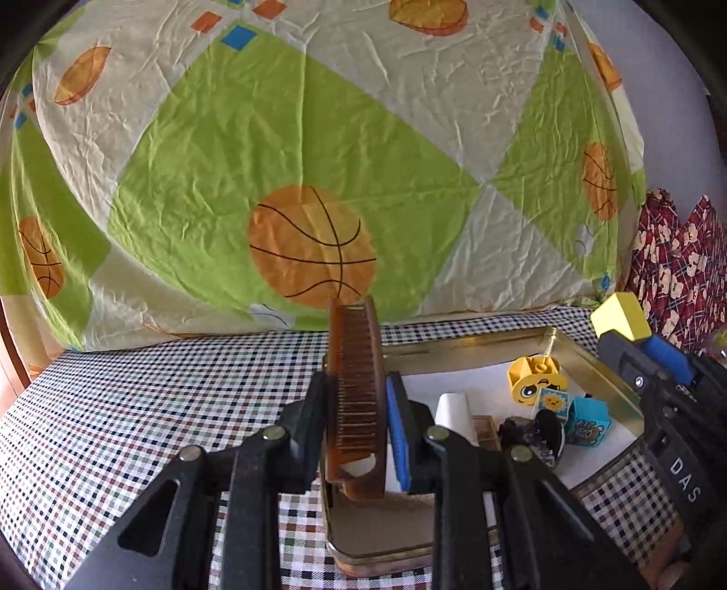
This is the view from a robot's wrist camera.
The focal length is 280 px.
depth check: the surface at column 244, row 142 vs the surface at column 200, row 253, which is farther surface at column 200, row 253
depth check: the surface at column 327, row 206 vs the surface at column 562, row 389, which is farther surface at column 327, row 206
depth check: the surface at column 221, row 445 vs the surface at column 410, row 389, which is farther surface at column 410, row 389
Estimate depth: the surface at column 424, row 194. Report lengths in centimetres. 32
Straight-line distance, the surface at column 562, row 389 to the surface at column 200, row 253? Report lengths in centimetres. 44
